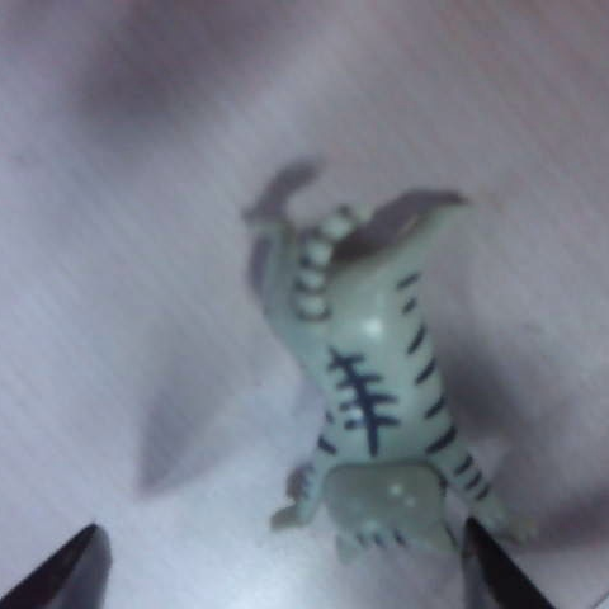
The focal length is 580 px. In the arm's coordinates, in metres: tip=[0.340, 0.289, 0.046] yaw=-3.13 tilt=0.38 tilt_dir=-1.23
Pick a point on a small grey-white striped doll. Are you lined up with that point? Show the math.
Small grey-white striped doll: pixel (368, 406)
Spot straight below the gripper: (298, 505)
Error right in the picture ≈ 0.013 m
Error up in the picture ≈ 0.024 m
Picture right, in the arm's axes = (cos(yaw), sin(yaw)) = (cos(-3.13), sin(-3.13)) = (-1.000, -0.012)
Picture up, in the arm's axes = (-sin(yaw), cos(yaw)) = (0.012, -1.000)
Move = error right × picture right + error up × picture up = 0.013 × (-1.000, -0.012) + 0.024 × (0.012, -1.000) = (-0.013, -0.024) m
Target = tip + move = (0.340, 0.289) + (-0.013, -0.024) = (0.327, 0.265) m
Distance to move = √((-0.013)² + (-0.024)²) = 0.027 m
Lined up (within 0.02 m)? 0.027 ≥ 0.02, so no
